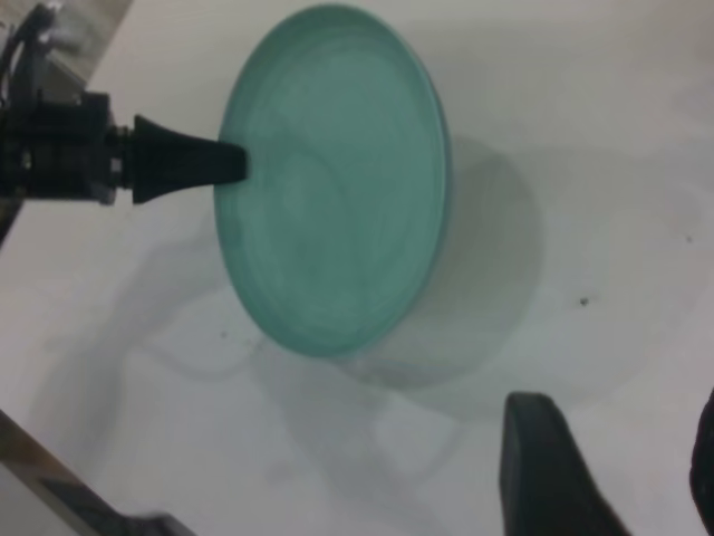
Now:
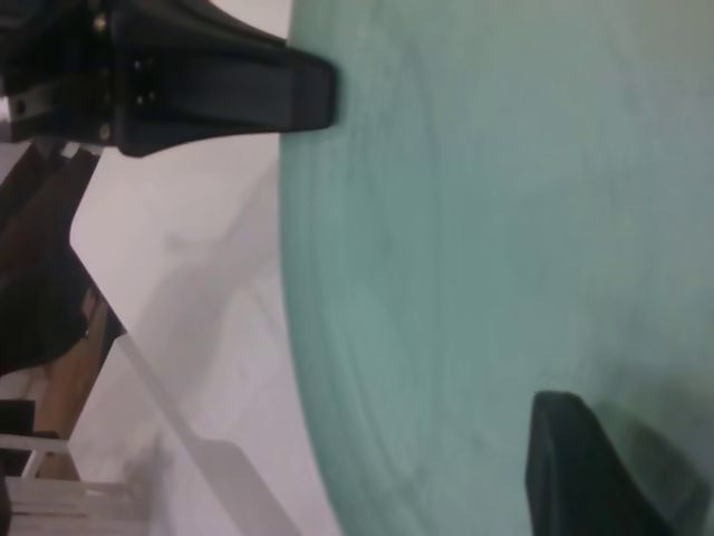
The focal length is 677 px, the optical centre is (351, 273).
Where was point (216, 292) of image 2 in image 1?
[129, 387]
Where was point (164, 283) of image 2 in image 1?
[68, 387]
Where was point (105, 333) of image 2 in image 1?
out of view
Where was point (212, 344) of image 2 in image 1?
[127, 433]
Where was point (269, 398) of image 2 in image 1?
[191, 467]
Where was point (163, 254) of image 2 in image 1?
[65, 361]
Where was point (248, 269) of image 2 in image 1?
[160, 364]
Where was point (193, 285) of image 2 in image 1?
[102, 384]
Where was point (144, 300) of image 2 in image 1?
[46, 406]
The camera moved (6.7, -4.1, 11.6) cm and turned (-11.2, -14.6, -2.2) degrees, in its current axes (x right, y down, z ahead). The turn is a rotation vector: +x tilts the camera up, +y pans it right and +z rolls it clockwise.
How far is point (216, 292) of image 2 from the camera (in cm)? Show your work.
Same point in image 1: (129, 387)
Lens distortion: small
Without the rotation = (129, 387) rotated by (11.2, 14.6, 2.2) degrees = (309, 246)
Shift in x = 309 - 216 = 93 px
Pixels from centre = 309 - 351 = -42 px
Depth = (focal length * move right - pixels from centre * move ahead) / shift = (677 * 6.7 - (-42) * 11.6) / 93 = (4535.9 - (-487.2)) / 93 = 5023.1 / 93 = 54.0 cm
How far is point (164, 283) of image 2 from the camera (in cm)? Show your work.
Same point in image 1: (68, 387)
Lens distortion: small
Without the rotation = (68, 387) rotated by (11.2, 14.6, 2.2) degrees = (256, 243)
Shift in x = 256 - 164 = 92 px
Pixels from centre = 256 - 351 = -95 px
Depth = (focal length * move right - pixels from centre * move ahead) / shift = (677 * 6.7 - (-95) * 11.6) / 92 = (4535.9 - (-1102)) / 92 = 5637.9 / 92 = 61.3 cm
